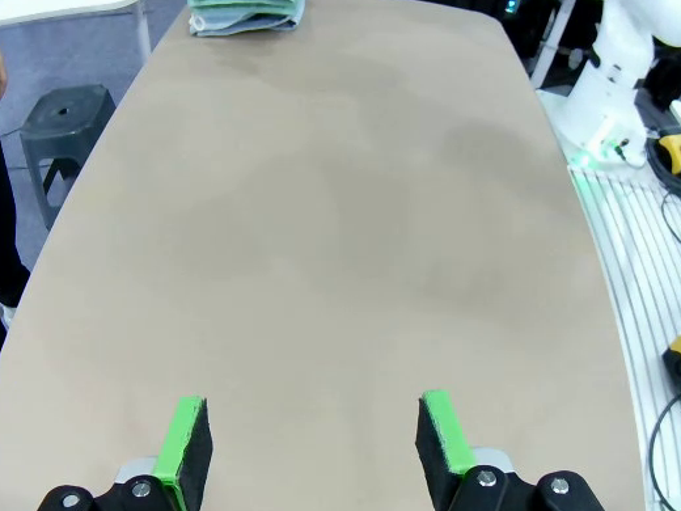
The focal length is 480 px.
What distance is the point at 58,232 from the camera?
434mm

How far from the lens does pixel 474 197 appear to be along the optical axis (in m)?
0.523

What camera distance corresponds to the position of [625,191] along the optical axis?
0.795 metres

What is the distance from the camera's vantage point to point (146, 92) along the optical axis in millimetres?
586

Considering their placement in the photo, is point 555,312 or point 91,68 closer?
point 555,312

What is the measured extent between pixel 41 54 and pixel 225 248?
2.648 metres

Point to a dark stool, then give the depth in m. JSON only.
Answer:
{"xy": [72, 127], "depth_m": 1.212}

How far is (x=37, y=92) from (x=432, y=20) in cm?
211.4

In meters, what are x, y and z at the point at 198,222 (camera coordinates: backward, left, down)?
(-0.458, 0.141, -0.034)

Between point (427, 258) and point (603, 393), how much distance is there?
0.220 meters

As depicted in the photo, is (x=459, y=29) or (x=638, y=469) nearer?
(x=638, y=469)

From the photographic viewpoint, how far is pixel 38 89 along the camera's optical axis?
6.522 ft

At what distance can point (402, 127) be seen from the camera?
582 mm

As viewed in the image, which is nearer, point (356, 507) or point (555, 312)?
point (356, 507)

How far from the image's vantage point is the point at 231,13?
67.2cm

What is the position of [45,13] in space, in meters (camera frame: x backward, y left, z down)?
(-0.771, 0.608, -0.522)

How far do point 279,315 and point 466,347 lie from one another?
168 mm

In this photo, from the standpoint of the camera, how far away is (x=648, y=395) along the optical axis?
54.8 cm
